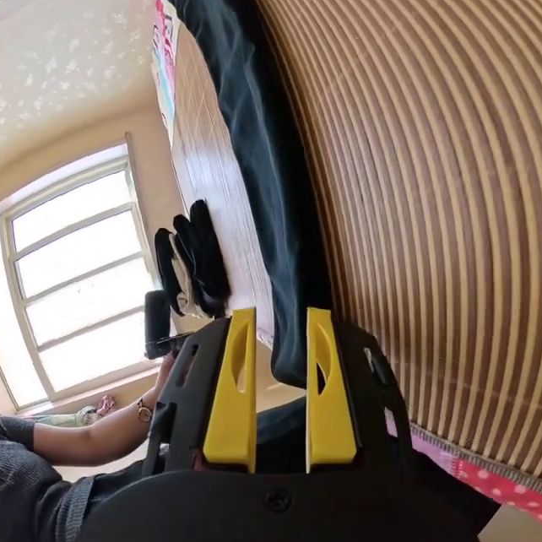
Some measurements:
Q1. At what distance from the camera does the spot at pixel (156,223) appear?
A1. I'd say 1716 millimetres.

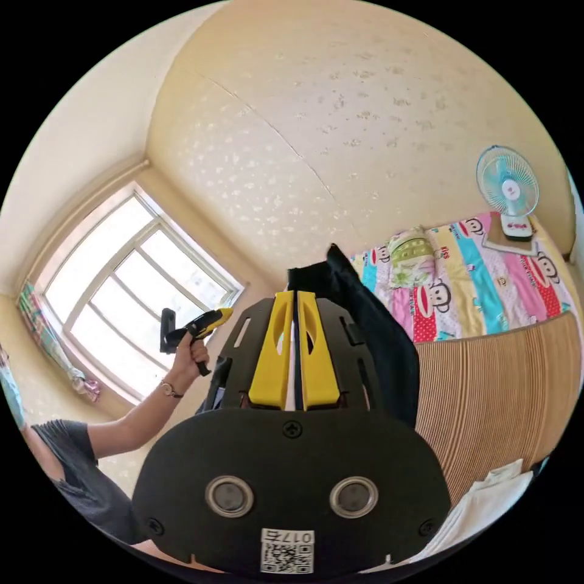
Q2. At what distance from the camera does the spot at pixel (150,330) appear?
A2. I'd say 1516 millimetres.

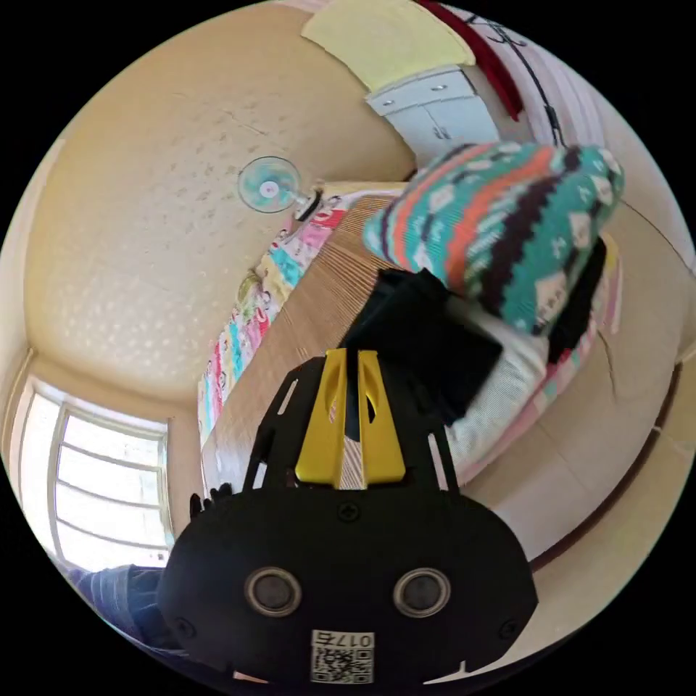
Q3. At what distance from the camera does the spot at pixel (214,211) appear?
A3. I'd say 1109 millimetres.

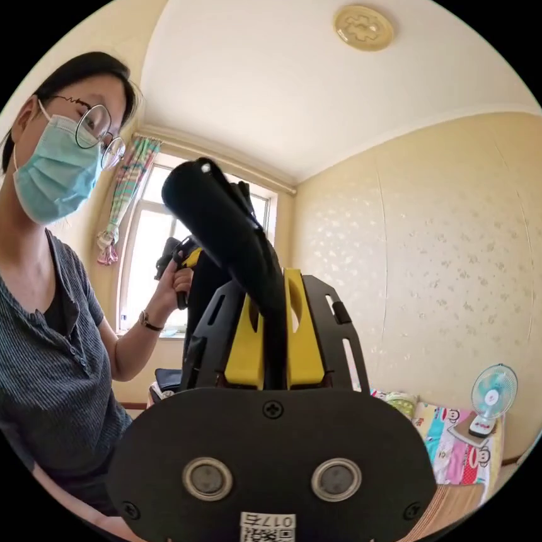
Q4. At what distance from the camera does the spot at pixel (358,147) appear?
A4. I'd say 1798 millimetres.

